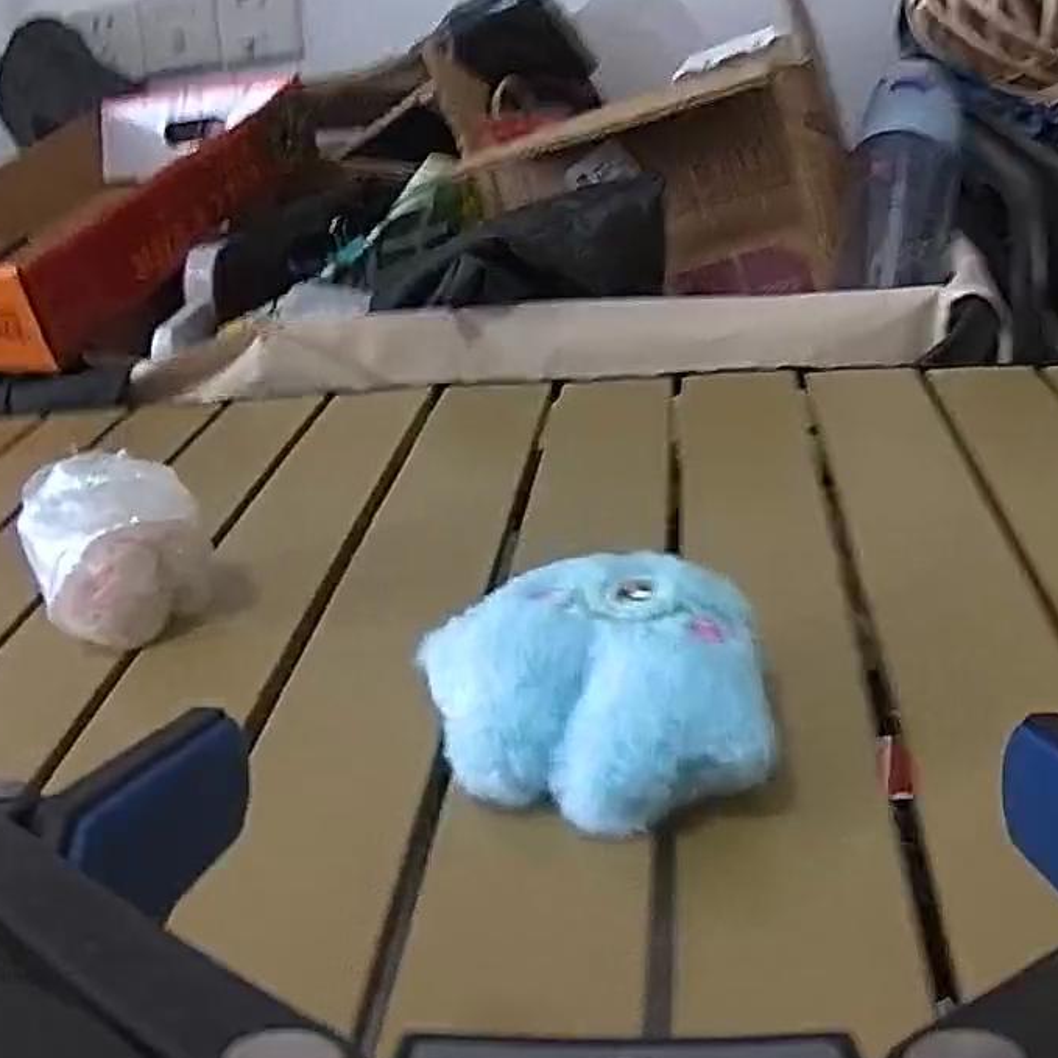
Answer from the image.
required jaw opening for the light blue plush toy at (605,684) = 8.2cm.
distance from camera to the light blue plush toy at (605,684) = 27.8cm.
